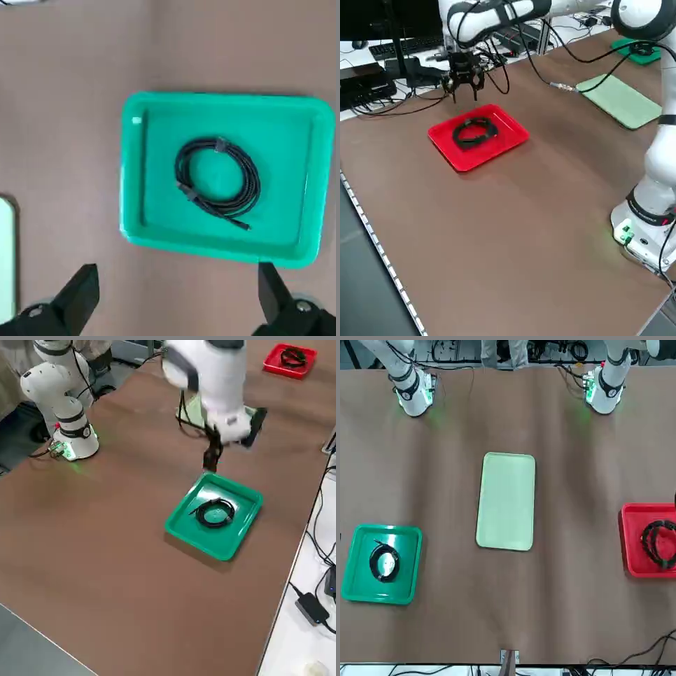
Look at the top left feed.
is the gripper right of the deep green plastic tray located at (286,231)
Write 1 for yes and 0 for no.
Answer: 0
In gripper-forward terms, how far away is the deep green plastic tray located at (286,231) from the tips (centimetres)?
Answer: 28 cm
